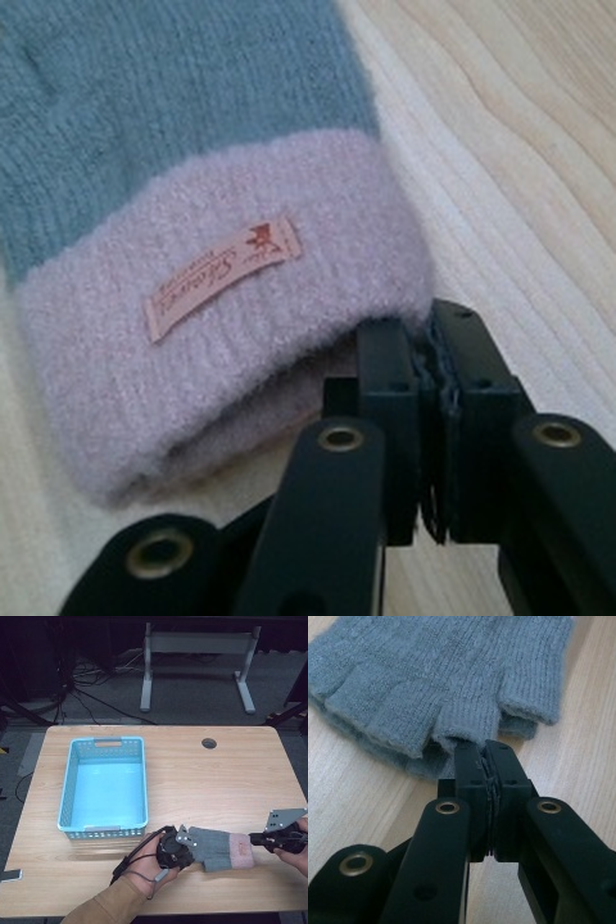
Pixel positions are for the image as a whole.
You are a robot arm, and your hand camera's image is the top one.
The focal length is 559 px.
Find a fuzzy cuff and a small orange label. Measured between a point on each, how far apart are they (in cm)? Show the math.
Fuzzy cuff: at (209, 334), depth ≈ 9.5 cm
Small orange label: at (221, 276), depth ≈ 9.7 cm
Gap in the image plane ≈ 1.0 cm
Depth gap = 9.7 − 9.5 = 0.2 cm
Total distance = √(gap in the image plane² + depth gap²) = √(1.0² + 0.2²) = 1.0 cm
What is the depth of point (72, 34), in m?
0.146
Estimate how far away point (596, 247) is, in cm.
16.4
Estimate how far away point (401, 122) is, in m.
0.171
